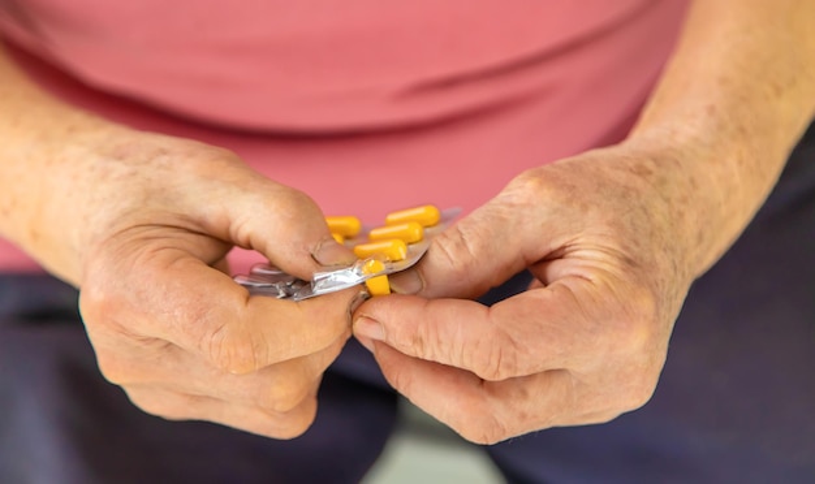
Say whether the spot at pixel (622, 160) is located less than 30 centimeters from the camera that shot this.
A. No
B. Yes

A. No

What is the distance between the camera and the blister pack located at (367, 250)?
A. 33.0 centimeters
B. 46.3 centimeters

B. 46.3 centimeters

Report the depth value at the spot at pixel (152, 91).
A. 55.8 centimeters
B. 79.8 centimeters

A. 55.8 centimeters

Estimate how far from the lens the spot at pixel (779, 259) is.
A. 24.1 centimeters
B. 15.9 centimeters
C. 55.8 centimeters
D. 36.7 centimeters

C. 55.8 centimeters

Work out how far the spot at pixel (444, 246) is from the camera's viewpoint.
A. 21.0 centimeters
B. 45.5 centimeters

B. 45.5 centimeters

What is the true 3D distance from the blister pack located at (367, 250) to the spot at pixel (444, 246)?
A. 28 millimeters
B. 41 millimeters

A. 28 millimeters

